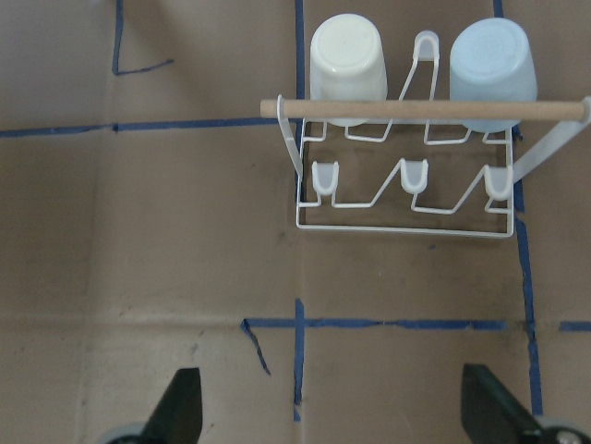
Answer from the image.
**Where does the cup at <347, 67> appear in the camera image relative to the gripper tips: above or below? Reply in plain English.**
In the camera image, the cup at <347, 67> is above the gripper tips.

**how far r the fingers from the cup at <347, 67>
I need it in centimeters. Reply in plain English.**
Right now, the cup at <347, 67> is 28.1 centimeters from the gripper tips.

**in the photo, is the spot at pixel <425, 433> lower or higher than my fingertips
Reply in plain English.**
In the photo, the spot at pixel <425, 433> appears lower than the fingertips.

